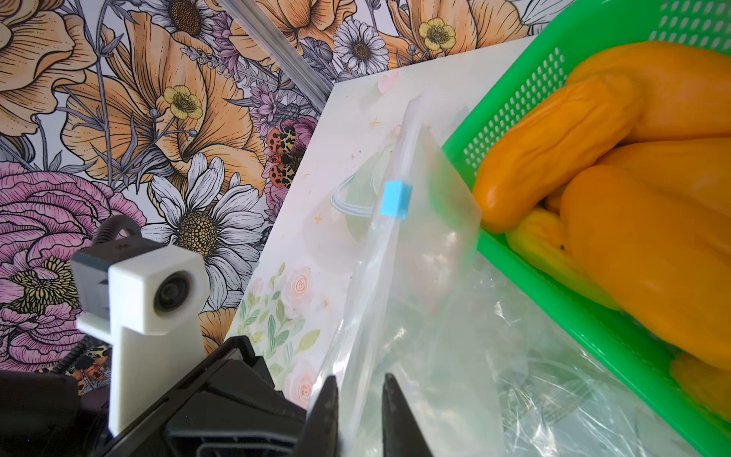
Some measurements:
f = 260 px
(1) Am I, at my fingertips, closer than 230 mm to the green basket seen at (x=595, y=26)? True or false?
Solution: False
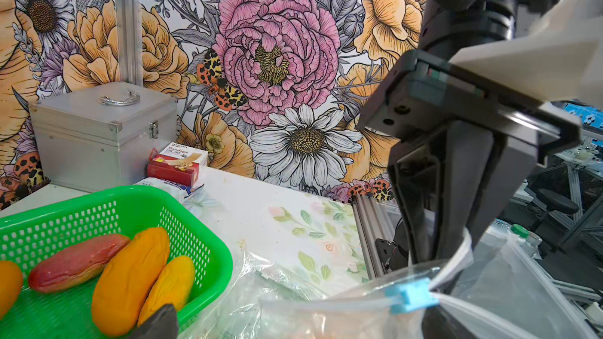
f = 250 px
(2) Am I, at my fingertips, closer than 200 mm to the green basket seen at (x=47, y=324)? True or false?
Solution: False
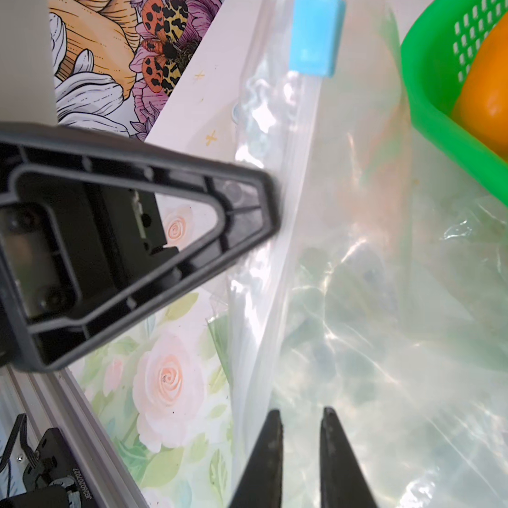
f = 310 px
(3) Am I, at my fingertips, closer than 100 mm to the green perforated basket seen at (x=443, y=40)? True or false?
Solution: False
